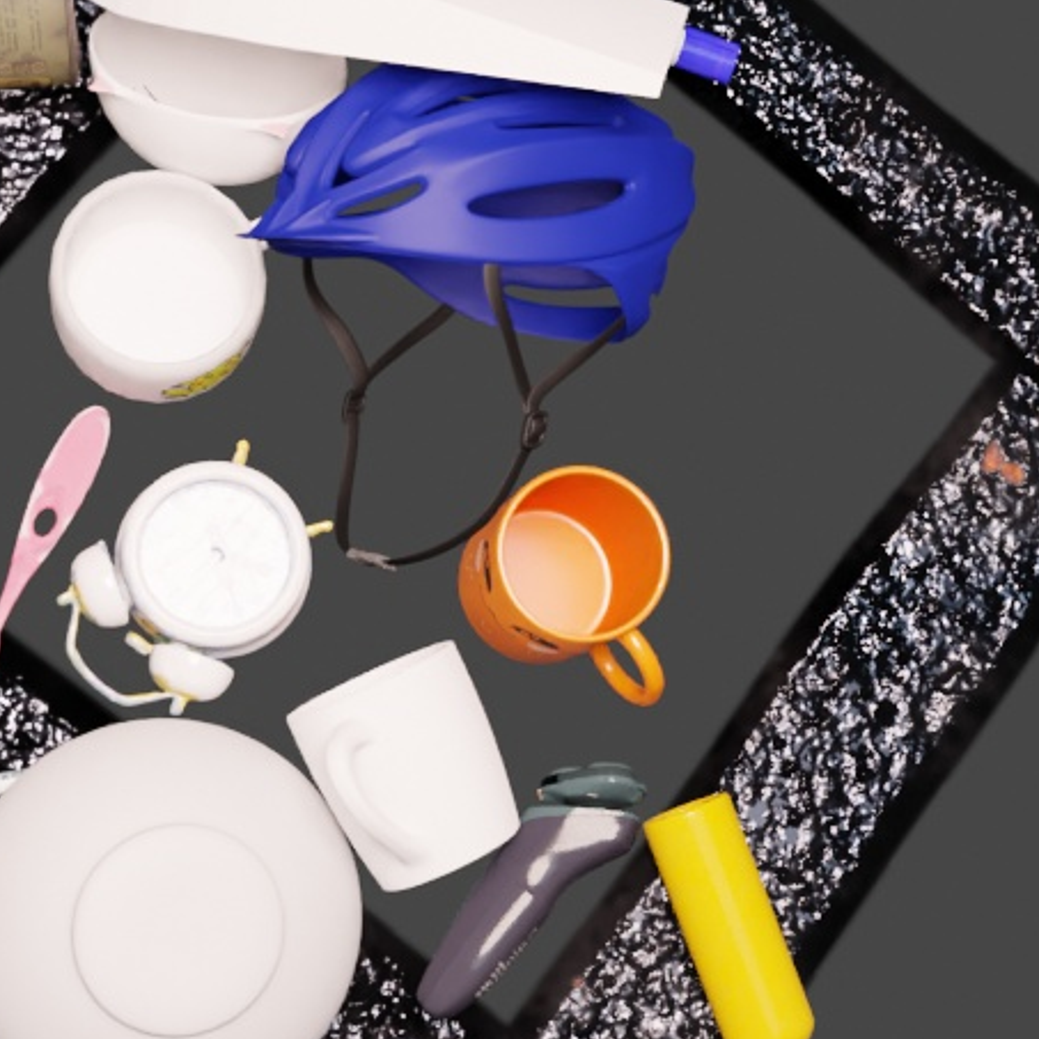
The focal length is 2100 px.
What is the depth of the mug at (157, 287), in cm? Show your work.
Opposite edges: (157, 170), (157, 403)
Actual span ≈ 10.4 cm
Span in pixels = 403 - 170 = 233 px
Depth = focal length × actual span / span in pixels = 2100 × 10.4 / 233 = 93.7 cm
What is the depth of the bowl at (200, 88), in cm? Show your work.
Opposite edges: (86, 41), (342, 92)
Actual span ≈ 11.8 cm
Span in pixels = √((342 - 86)² + (92 - 41)²) = 261 px
Depth = focal length × actual span / span in pixels = 2100 × 11.8 / 261 = 94.9 cm
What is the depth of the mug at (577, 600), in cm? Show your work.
Opposite edges: (620, 474), (620, 697)
Actual span ≈ 10.1 cm
Span in pixels = 697 - 474 = 223 px
Depth = focal length × actual span / span in pixels = 2100 × 10.1 / 223 = 95.1 cm
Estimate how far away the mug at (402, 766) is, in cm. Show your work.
Opposite edges: (366, 672), (456, 872)
Actual span ≈ 9.6 cm
Span in pixels = √((456 - 366)² + (872 - 672)²) = 219 px
Depth = focal length × actual span / span in pixels = 2100 × 9.6 / 219 = 92.1 cm
